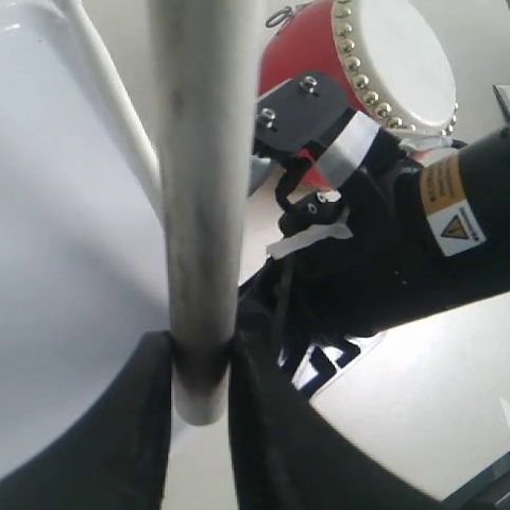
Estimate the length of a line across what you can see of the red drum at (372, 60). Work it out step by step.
Actual span ≈ 13.0 cm
Edge pixels: (267, 46), (452, 71)
Span in the image = √((452 - 267)² + (71 - 46)²) = 187 px
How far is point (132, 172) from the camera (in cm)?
32.7
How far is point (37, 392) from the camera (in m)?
0.258
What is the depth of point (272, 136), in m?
0.207
